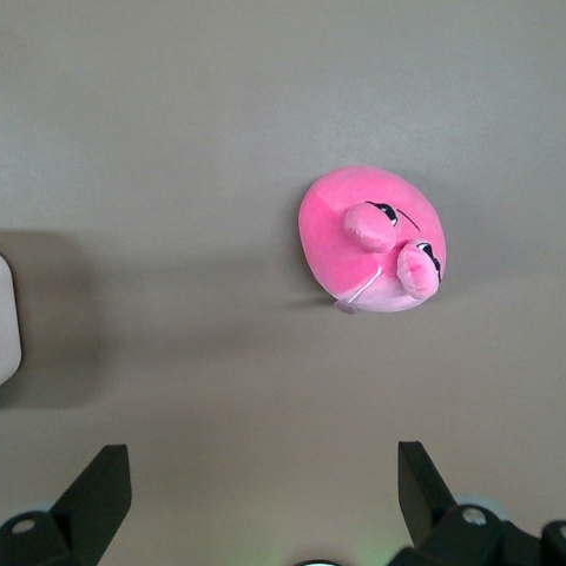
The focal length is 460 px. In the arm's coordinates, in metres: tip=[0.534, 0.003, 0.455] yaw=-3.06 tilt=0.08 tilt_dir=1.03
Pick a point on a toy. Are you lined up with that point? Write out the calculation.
Toy: pixel (370, 232)
Where the gripper would land: (299, 267)
Error right in the image ≈ 0.069 m
Error up in the image ≈ 0.060 m
Image right, in the arm's axes = (cos(yaw), sin(yaw)) = (cos(-3.06), sin(-3.06)) = (-0.997, -0.082)
Image up, in the arm's axes = (-sin(yaw), cos(yaw)) = (0.082, -0.997)
Move = error right * image right + error up * image up = 0.069 * (-0.997, -0.082) + 0.060 * (0.082, -0.997) = (-0.064, -0.065) m
Target = tip + move = (0.534, 0.003) + (-0.064, -0.065) = (0.470, -0.062) m
Length of the move = sqrt((-0.064)^2 + (-0.065)^2) = 0.091 m
Lined up (within 0.02 m)? 0.091 >= 0.02, so no
